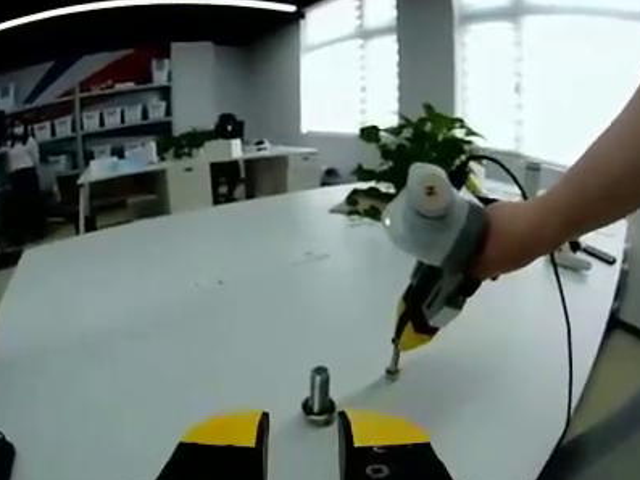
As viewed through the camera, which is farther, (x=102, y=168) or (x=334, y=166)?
(x=334, y=166)

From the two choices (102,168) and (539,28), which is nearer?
(539,28)

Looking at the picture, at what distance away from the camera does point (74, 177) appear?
4.105m

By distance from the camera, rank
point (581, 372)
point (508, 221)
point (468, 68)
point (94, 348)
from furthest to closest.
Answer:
1. point (468, 68)
2. point (94, 348)
3. point (581, 372)
4. point (508, 221)

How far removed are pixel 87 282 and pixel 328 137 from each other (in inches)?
148.01

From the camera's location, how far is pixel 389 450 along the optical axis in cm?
7.9

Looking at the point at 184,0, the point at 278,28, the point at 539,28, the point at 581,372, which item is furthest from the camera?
the point at 278,28

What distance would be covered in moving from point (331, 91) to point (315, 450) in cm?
414.0

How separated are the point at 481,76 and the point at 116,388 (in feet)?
9.805

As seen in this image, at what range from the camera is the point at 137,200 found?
12.699 ft

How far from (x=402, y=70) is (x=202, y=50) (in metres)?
3.734

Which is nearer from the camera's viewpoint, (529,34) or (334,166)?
(529,34)

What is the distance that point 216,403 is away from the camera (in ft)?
1.126

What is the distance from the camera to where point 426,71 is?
8.631 feet

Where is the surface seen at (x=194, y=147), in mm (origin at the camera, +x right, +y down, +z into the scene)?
(-1273, -965, 3244)

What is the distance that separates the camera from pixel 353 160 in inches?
150.18

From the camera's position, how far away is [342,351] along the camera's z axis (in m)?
0.443

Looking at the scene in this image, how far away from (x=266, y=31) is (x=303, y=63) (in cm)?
123.6

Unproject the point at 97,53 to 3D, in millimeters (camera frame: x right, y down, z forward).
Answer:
(-3445, -3042, 3963)

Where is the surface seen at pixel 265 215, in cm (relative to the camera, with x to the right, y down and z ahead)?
(-17.7, -8.2, 109.6)

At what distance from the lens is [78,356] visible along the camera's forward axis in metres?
0.389

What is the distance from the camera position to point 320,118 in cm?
416.6

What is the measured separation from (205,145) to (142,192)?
1.825 metres
